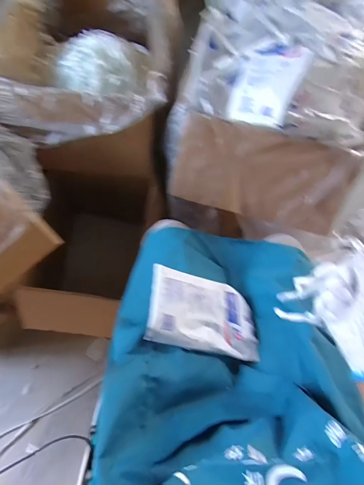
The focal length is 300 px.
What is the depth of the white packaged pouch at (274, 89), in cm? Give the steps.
Opposite edges: (284, 44), (251, 124)
Physical size ~ 17.2 cm
Apparent size = sqrt((284 - 251)**2 + (124 - 44)**2) = 87 px
Distance = focal length * physical size / apparent size = 300 * 17.2 / 87 = 59.3 cm
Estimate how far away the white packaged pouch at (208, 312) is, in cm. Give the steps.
Opposite edges: (149, 304), (255, 328)
Physical size ~ 18.0 cm
Apparent size = sqrt((255 - 149)**2 + (328 - 304)**2) = 109 px
Distance = focal length * physical size / apparent size = 300 * 18.0 / 109 = 49.5 cm
